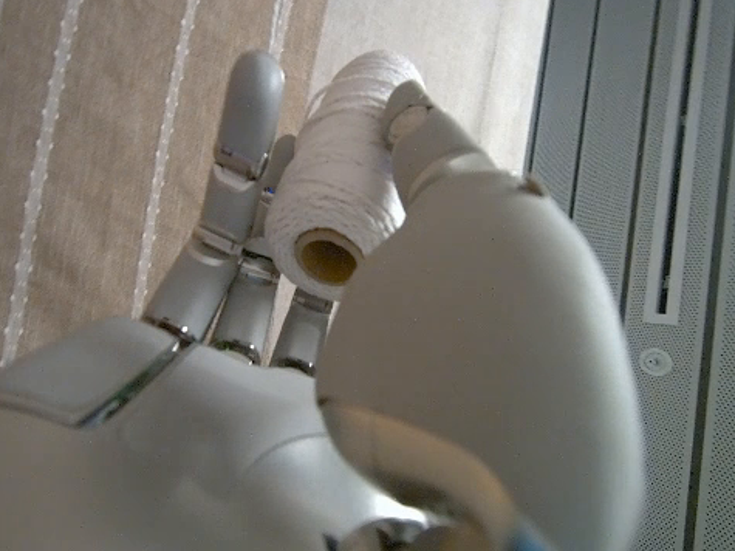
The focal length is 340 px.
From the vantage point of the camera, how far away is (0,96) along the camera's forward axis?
0.943 feet

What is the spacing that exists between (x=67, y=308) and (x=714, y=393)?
1.347 meters

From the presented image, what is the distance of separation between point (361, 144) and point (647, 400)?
1.257 meters

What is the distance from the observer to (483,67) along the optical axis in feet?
2.087

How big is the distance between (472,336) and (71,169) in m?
0.427

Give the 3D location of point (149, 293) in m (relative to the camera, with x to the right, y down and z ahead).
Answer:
(-0.241, 0.018, 0.348)

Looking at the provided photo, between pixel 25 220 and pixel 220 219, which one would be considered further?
pixel 25 220

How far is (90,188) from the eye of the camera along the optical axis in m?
0.323

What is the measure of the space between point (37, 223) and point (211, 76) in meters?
0.240

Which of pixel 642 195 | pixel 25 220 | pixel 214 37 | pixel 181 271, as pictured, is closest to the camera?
pixel 181 271

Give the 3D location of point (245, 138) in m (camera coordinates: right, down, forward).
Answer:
(-0.038, -0.038, 0.101)

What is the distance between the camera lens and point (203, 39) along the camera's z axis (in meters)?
0.390

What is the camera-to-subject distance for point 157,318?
3.43 inches

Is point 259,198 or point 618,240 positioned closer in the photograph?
point 259,198

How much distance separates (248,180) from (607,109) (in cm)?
143.9

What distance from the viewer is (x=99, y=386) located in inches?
2.10

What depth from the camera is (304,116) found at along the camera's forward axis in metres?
0.451

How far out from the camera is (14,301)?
0.289 meters

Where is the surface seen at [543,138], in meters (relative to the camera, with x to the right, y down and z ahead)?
(0.622, -0.456, 1.346)

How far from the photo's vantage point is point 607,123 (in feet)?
3.984

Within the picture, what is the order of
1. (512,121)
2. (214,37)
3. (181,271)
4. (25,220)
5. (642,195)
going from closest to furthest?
(181,271) < (25,220) < (214,37) < (512,121) < (642,195)

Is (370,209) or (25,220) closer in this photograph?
(370,209)

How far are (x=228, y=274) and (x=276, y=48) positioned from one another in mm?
433
